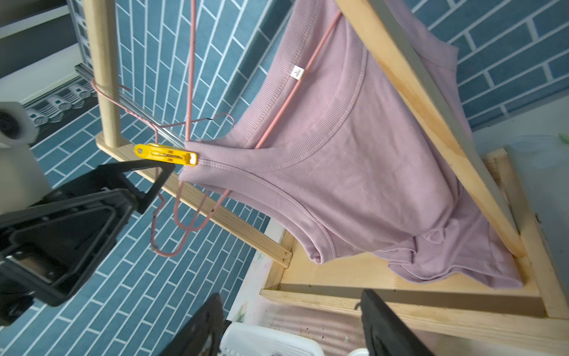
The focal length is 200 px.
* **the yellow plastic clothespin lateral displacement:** left by 13 centimeters
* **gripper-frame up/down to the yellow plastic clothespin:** up by 3 centimeters
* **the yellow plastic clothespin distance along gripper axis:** 13 centimeters
